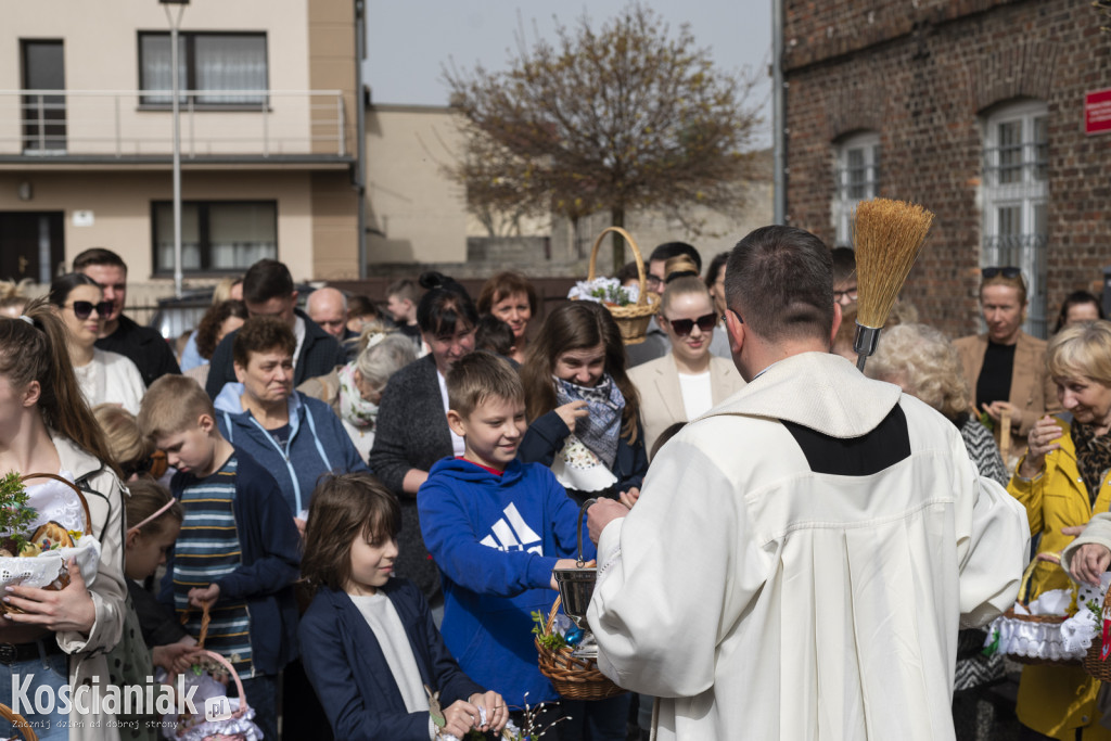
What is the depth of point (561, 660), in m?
3.102
